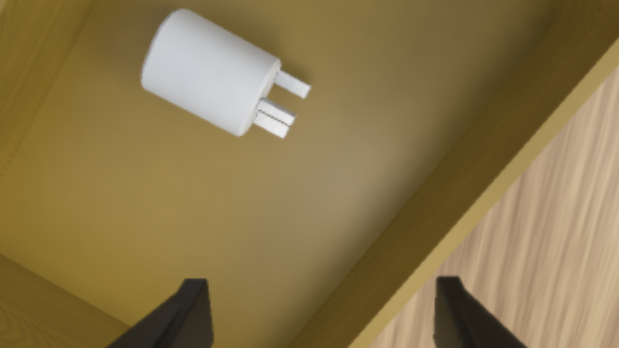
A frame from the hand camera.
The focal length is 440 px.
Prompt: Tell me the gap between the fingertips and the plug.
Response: 10.3cm.

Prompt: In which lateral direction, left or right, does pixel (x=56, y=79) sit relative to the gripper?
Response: Left.

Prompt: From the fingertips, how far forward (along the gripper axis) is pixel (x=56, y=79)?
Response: 10.9cm.

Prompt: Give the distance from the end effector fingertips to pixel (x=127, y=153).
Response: 15.3cm.

